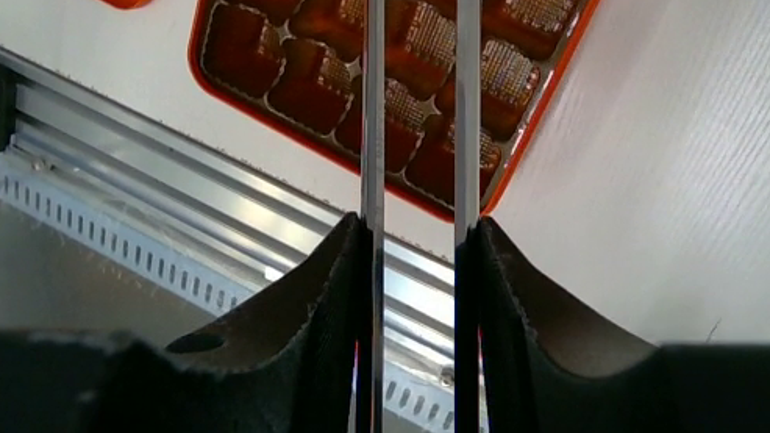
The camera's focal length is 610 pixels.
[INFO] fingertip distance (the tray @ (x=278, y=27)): 197 mm.
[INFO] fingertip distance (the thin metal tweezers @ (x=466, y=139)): 23 mm.
